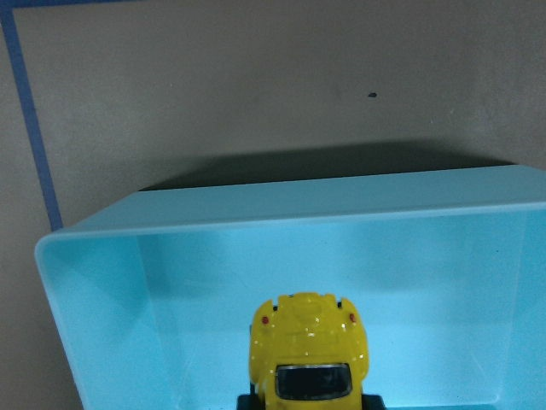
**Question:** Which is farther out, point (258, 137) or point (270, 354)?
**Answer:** point (258, 137)

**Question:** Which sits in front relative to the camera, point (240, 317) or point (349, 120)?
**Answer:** point (349, 120)

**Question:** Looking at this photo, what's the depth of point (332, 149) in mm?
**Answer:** 291 millimetres

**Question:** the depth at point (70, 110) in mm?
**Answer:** 291 millimetres

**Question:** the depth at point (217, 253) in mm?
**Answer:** 322 millimetres

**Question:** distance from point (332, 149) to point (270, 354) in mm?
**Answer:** 182 millimetres

